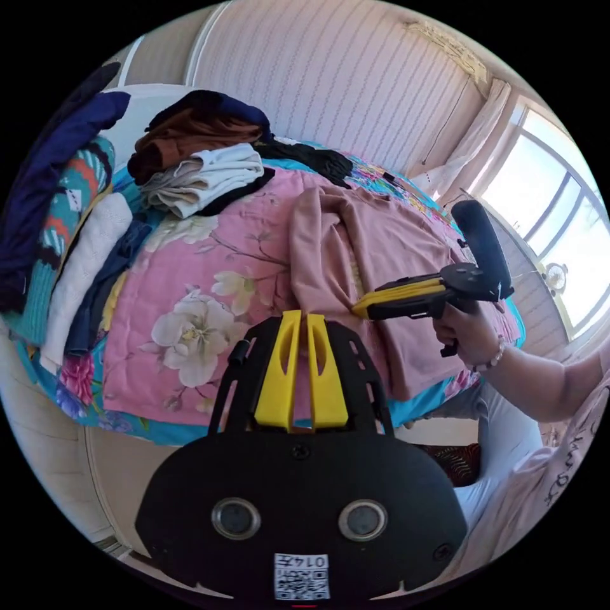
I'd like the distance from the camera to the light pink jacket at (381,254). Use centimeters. ~40 centimeters
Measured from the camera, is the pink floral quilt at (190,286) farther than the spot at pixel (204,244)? No
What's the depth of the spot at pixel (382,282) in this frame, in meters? ~0.34 meters
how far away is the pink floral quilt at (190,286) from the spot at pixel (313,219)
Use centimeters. ~26 centimeters
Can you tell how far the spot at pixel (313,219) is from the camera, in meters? ~0.34 meters
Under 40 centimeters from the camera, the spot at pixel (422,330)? Yes
